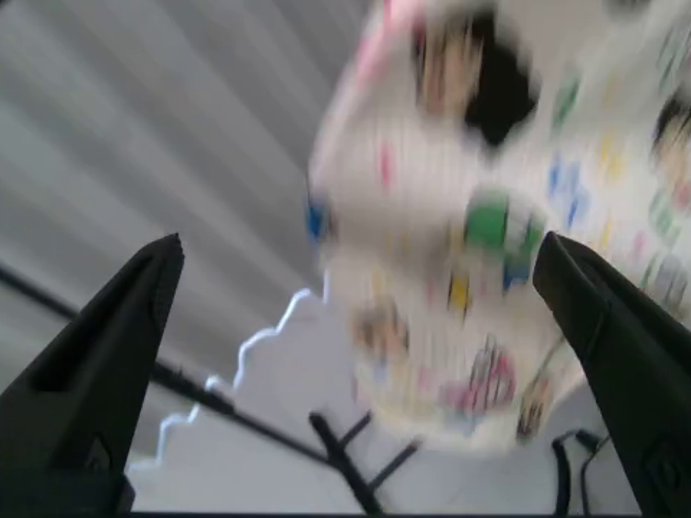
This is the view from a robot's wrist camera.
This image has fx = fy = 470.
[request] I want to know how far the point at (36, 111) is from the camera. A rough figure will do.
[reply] The camera is 98 centimetres from the point at (36, 111).
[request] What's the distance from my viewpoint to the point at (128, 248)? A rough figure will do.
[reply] It's roughly 120 centimetres from the lens.
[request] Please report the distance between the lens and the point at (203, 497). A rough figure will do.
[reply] The camera is 133 centimetres from the point at (203, 497).
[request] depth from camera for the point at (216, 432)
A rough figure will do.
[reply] Its depth is about 144 centimetres.
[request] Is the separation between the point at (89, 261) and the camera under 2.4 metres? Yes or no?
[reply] yes
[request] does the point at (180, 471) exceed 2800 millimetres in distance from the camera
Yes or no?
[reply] no
